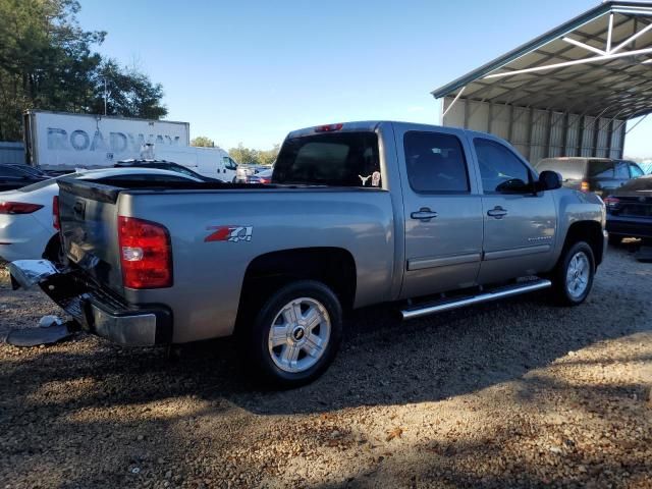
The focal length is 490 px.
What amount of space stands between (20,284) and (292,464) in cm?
240

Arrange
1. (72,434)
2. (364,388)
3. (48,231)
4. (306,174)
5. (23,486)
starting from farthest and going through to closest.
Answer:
(48,231) → (306,174) → (364,388) → (72,434) → (23,486)

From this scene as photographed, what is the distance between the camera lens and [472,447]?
2830mm

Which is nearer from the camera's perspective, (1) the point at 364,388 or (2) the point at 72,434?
(2) the point at 72,434

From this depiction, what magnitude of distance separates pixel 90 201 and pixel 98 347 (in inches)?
59.8

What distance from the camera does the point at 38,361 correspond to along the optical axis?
3.88 meters

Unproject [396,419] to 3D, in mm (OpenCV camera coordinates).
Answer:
(451, 1113, 3150)

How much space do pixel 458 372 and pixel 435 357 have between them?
1.02ft

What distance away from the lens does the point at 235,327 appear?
3324mm

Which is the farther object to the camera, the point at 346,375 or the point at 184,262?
the point at 346,375

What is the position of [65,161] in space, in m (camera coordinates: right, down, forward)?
(-11.92, -3.80, 22.66)

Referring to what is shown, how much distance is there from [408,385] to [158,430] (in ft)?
5.71

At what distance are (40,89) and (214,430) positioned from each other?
40.7 metres

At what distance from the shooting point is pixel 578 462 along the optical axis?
8.84 feet

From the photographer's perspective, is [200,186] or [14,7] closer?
[200,186]

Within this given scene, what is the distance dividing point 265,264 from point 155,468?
134cm

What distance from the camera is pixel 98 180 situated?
423cm

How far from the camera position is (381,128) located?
13.1ft

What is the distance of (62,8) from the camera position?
40594 mm

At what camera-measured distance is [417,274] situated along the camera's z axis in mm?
4008

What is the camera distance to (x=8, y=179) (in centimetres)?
1148

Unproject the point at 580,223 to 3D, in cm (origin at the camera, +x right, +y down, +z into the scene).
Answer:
(291, -24, 567)

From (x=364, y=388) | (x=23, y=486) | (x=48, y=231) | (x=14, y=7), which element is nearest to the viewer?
(x=23, y=486)
